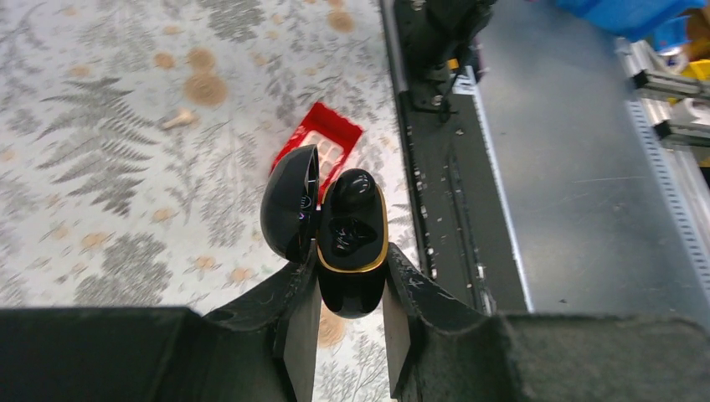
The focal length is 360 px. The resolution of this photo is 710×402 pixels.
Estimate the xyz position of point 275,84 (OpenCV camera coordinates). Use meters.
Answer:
(-0.098, -0.147, 0.437)

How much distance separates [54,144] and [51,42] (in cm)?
12.0

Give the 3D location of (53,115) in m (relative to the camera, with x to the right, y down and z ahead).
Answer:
(-0.294, -0.086, 0.345)

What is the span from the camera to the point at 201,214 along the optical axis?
1.170ft

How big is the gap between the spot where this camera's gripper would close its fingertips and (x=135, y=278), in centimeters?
26.5

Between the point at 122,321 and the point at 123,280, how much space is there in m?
0.343

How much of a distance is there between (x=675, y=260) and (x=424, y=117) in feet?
1.482

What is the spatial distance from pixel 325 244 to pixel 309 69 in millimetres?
399

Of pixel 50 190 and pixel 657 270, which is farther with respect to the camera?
pixel 657 270

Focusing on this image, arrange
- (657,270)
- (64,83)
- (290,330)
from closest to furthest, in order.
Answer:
(290,330), (64,83), (657,270)

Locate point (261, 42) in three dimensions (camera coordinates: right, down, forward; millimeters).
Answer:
(-120, -205, 452)

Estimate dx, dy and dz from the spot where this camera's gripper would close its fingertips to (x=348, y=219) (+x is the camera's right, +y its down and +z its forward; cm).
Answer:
(0.0, -1.4, -3.1)

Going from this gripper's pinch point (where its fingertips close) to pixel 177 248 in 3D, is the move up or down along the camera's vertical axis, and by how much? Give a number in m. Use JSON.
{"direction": "down", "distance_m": 0.022}

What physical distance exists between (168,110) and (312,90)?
166 millimetres

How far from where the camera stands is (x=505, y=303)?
42.6cm

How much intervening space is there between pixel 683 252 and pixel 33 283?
828 mm

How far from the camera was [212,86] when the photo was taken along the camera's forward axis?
0.409 m

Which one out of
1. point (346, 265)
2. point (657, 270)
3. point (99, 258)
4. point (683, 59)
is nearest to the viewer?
point (346, 265)

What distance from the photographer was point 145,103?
14.88 inches

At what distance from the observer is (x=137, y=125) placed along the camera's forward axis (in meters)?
0.368

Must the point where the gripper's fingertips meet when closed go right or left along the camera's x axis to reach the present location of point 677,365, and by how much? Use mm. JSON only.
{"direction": "right", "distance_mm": 30}

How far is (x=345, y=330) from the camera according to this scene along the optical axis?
0.362m

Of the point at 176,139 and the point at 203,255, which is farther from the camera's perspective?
the point at 176,139

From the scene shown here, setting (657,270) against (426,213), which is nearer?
(426,213)

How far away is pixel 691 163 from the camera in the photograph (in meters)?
0.654

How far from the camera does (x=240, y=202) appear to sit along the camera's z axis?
14.70 inches

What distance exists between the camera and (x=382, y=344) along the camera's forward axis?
0.368 metres
